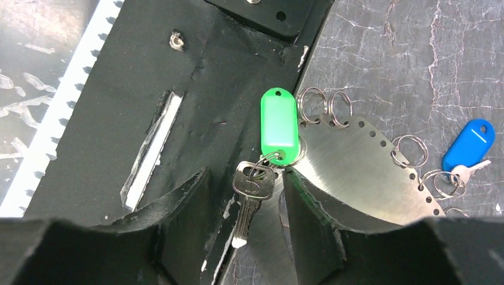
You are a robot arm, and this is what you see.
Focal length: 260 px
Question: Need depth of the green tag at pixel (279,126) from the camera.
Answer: 14.8 cm

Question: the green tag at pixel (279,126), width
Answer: 2.2 cm

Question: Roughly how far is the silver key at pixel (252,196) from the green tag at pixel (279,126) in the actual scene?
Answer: 4.4 cm

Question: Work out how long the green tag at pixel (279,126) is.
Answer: 4.6 cm

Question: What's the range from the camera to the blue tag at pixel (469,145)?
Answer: 17.3 cm

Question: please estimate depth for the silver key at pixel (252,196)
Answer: 15.0 cm

